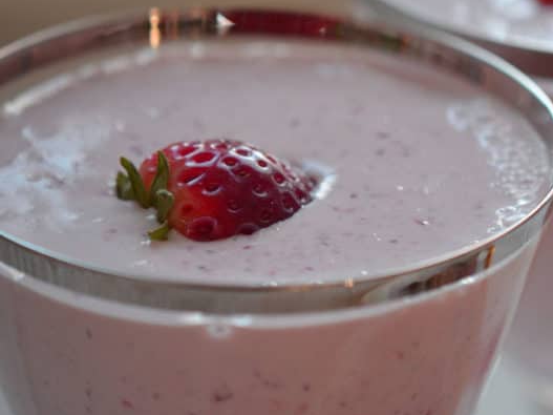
Input: Camera-to-green strawberry stem range? Reply in plain English.
Output: The range from the camera to the green strawberry stem is 251 millimetres.
Input: how long the red strawberry near 215,188 in real life
Reply in plain English.
Output: Physically, the red strawberry near 215,188 is about 26 millimetres in length.
Input: What's the camera's distance to the red strawberry near 215,188? Reply in plain English.
Output: The red strawberry near 215,188 is at a depth of 248 millimetres.
